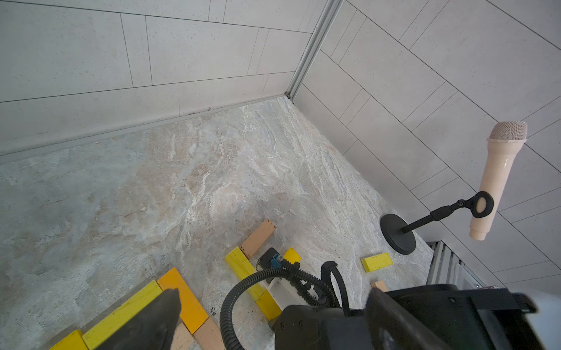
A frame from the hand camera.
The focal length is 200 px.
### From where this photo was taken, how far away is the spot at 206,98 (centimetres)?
About 53.6 cm

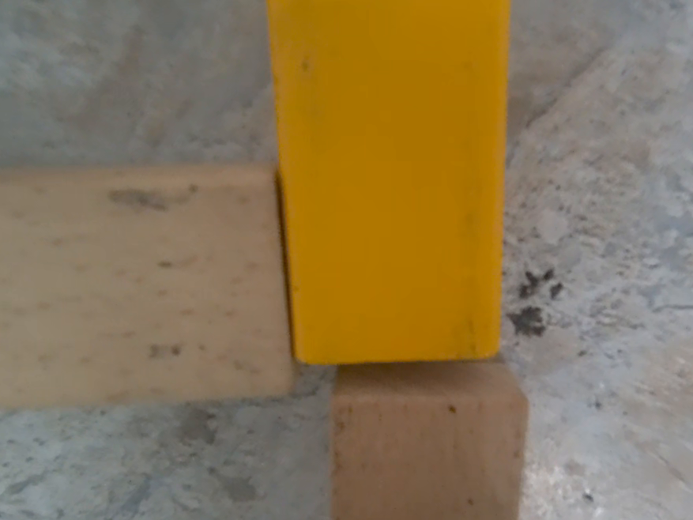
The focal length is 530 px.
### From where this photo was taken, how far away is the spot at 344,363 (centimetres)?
About 7.6 cm

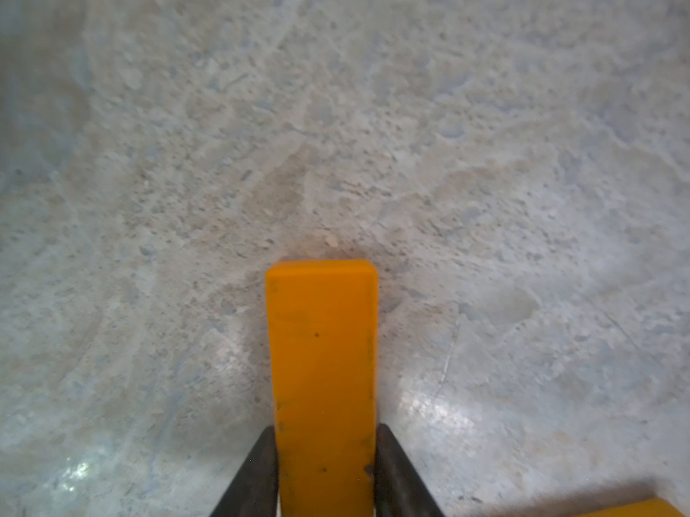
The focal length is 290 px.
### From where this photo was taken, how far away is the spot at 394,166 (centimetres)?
About 8.0 cm

